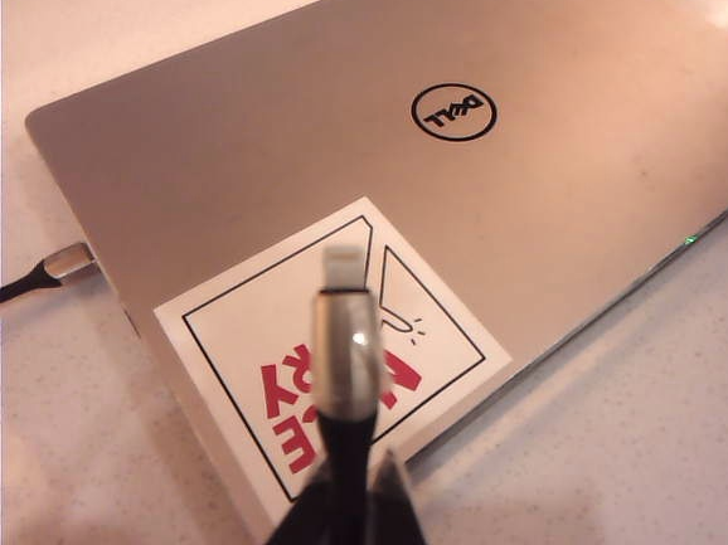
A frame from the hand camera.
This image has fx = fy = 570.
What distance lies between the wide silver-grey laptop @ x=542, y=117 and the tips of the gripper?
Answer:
21.1 centimeters
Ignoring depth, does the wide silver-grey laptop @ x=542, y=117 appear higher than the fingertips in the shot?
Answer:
yes
